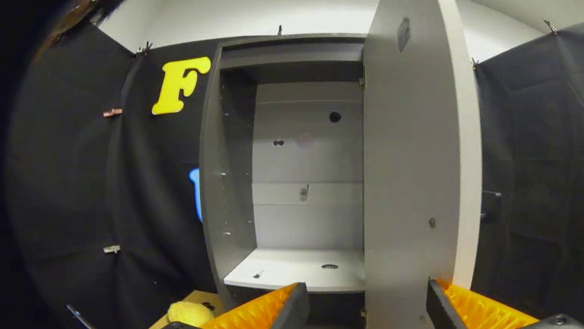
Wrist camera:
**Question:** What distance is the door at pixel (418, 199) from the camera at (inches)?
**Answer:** 7.0 inches.

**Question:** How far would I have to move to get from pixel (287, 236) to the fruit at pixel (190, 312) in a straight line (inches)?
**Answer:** 19.9 inches.

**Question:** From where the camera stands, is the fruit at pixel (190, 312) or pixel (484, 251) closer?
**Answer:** The fruit at pixel (190, 312).

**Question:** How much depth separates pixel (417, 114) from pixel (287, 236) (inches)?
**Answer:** 25.8 inches.

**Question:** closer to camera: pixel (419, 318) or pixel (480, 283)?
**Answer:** Pixel (419, 318).

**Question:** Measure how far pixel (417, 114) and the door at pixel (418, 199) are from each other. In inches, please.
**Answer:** 3.2 inches.

